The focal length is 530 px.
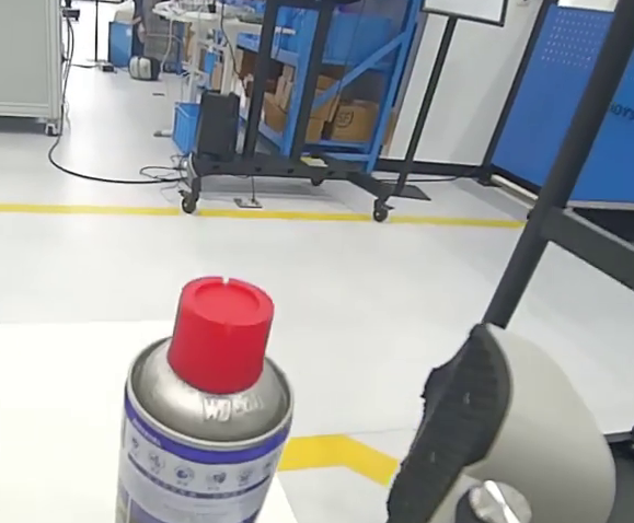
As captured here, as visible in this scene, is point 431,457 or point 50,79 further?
point 50,79

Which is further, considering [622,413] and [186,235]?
[186,235]

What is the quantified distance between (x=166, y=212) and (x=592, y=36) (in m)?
2.37

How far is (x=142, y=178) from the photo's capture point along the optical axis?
8.591 ft

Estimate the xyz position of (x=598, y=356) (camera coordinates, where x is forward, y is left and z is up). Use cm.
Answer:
(195.4, -94.8, -32.7)

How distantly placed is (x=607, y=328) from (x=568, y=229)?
6.157 ft

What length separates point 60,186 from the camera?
235.0cm

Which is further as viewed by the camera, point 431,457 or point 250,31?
point 250,31

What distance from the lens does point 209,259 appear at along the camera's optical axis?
197.7cm

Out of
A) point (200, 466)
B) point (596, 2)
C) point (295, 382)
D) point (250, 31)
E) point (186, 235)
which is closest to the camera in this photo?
point (200, 466)

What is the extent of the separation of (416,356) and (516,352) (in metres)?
1.63

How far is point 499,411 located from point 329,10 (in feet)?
8.82

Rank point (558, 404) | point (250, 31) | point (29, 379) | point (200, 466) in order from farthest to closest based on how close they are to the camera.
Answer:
point (250, 31), point (29, 379), point (200, 466), point (558, 404)

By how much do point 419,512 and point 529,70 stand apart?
3.72 m

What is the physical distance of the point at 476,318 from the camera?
199.8 centimetres

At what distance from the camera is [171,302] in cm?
166.1

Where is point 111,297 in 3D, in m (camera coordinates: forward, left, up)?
(1.610, 0.670, -0.107)

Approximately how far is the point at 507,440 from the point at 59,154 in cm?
308.7

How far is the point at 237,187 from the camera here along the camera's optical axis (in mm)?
2748

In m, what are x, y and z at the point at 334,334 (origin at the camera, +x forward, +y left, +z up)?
(1.698, -0.047, -0.231)

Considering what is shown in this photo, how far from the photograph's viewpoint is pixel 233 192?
8.798 feet

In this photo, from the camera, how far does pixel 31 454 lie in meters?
0.30

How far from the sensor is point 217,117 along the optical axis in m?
2.56
